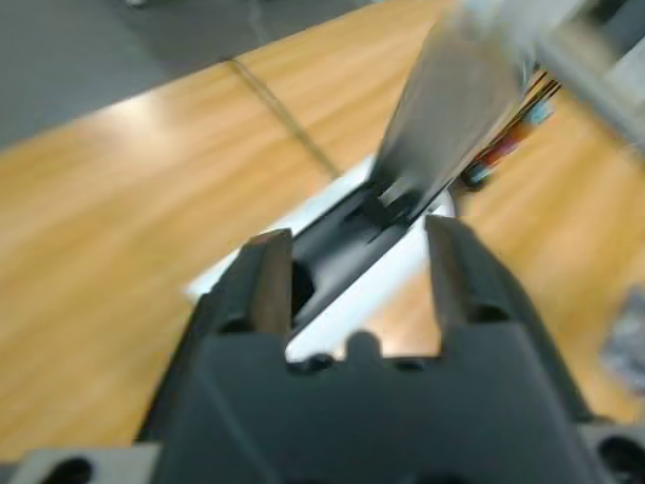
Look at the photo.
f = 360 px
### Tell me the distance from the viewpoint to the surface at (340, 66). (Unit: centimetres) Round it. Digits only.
63

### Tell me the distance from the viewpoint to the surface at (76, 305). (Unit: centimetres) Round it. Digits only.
39

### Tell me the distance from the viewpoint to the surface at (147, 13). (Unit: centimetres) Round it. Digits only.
158

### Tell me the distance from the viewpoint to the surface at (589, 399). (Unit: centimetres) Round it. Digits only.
46

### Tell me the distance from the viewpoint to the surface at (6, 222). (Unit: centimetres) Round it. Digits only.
41

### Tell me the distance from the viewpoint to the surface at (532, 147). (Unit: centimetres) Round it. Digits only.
66

